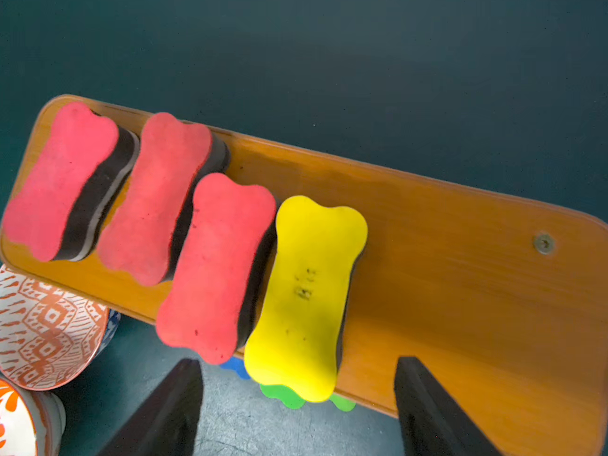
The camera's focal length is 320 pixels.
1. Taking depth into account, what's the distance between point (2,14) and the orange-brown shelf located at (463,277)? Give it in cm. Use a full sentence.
Point (2,14) and the orange-brown shelf located at (463,277) are 58.2 cm apart.
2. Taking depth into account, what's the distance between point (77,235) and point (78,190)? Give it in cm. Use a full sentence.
Point (77,235) and point (78,190) are 2.2 cm apart.
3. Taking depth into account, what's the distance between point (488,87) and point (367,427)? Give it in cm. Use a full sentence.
Point (488,87) and point (367,427) are 29.9 cm apart.
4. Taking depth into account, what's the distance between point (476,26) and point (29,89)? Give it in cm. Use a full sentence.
Point (476,26) and point (29,89) are 50.0 cm apart.
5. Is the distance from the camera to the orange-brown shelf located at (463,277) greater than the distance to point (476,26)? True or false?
false
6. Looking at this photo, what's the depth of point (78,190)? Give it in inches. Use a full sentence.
The camera is separated from point (78,190) by 5.8 in.
